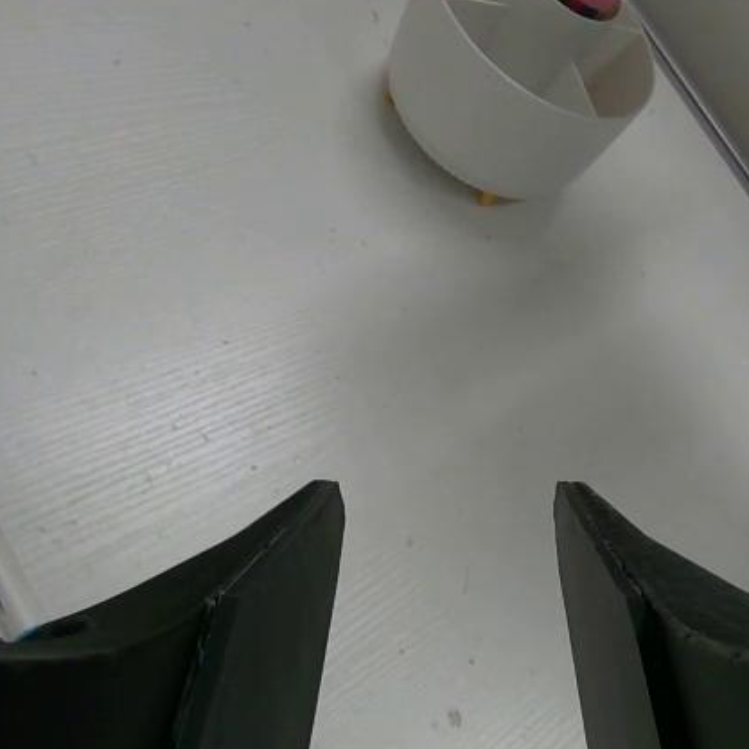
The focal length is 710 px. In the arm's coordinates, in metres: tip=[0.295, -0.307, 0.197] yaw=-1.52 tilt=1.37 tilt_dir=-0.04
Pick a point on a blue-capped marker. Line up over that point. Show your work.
Blue-capped marker: pixel (15, 604)
Where the gripper would land: (268, 631)
Offset right in the picture ≈ -0.094 m
Offset up in the picture ≈ 0.001 m
Picture right, in the arm's axes = (cos(yaw), sin(yaw)) = (cos(-1.52), sin(-1.52)) = (0.051, -0.999)
Picture up, in the arm's axes = (-sin(yaw), cos(yaw)) = (0.999, 0.051)
Move = offset right × picture right + offset up × picture up = -0.094 × (0.051, -0.999) + 0.001 × (0.999, 0.051) = (-0.004, 0.094) m
Target = tip + move = (0.295, -0.307) + (-0.004, 0.094) = (0.291, -0.213) m
Length of the move = √((-0.004)² + 0.094²) = 0.094 m
Lined up to begin with (within 0.02 m)? 0.094 ≥ 0.02, so no
